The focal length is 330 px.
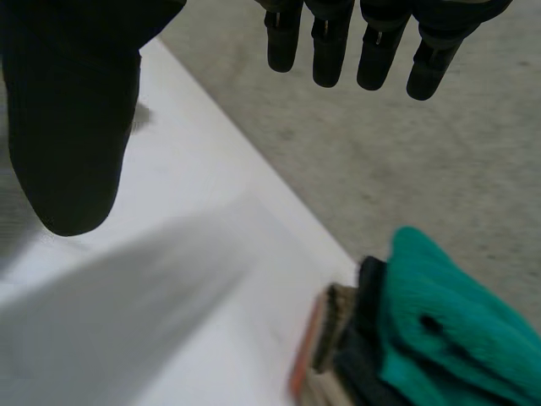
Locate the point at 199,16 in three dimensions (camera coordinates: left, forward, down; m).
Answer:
(0.142, 0.688, -0.382)

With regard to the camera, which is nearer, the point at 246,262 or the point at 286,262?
the point at 246,262

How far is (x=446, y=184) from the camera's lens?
0.615 m

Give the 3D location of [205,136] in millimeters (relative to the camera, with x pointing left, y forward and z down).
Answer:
(101, 546, -104)

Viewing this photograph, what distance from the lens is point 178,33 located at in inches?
27.88

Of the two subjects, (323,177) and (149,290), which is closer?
(149,290)

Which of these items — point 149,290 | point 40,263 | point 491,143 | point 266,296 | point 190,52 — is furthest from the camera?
point 190,52

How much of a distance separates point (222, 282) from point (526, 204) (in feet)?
1.857

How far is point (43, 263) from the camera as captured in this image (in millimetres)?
211

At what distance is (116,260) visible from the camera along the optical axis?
0.253 m

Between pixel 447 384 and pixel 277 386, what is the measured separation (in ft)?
0.447

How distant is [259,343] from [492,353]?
184 millimetres

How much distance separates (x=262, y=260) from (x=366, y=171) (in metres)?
0.339

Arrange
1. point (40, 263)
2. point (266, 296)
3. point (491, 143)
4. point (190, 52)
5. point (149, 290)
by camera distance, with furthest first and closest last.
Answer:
point (190, 52) > point (491, 143) > point (266, 296) > point (149, 290) > point (40, 263)

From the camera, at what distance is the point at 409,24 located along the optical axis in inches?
22.66

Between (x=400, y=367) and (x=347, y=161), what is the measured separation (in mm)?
477

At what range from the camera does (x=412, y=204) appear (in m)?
0.640

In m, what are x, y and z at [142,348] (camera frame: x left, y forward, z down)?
(0.084, 0.222, 0.099)

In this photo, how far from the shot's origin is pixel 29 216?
224mm

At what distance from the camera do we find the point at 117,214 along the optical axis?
0.286 metres

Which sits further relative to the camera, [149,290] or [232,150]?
[232,150]

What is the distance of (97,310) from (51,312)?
2.8cm

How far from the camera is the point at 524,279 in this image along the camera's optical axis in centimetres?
60.8
